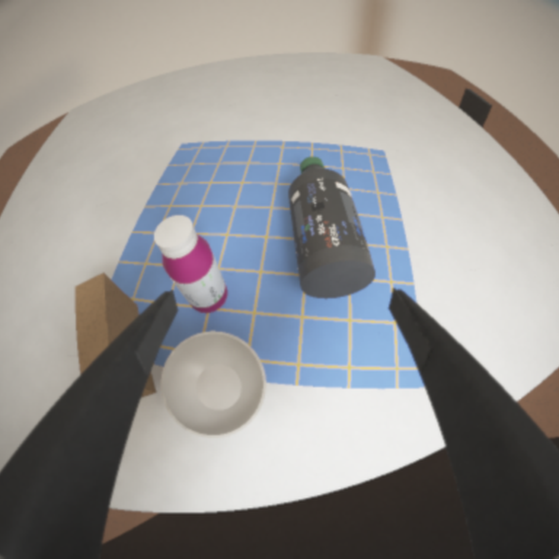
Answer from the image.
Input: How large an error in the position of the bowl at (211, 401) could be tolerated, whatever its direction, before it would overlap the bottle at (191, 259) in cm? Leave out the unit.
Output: 3.0
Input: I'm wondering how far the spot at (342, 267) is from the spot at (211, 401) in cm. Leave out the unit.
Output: 16.0
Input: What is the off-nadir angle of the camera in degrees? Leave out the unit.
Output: 29
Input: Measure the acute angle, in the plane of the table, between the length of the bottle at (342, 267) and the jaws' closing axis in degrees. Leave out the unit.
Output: 86
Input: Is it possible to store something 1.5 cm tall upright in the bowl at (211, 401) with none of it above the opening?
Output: Yep.
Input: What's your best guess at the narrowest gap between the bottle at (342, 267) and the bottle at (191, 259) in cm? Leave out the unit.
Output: 7.0
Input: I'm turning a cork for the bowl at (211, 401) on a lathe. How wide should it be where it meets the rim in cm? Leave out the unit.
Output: 8.4
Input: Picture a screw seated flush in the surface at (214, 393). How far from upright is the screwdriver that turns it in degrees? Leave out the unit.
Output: 0
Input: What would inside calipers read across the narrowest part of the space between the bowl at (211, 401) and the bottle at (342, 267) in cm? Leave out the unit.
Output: 6.8
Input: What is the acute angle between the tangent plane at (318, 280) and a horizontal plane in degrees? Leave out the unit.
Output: 90
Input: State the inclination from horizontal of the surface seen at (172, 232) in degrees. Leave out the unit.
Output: 0
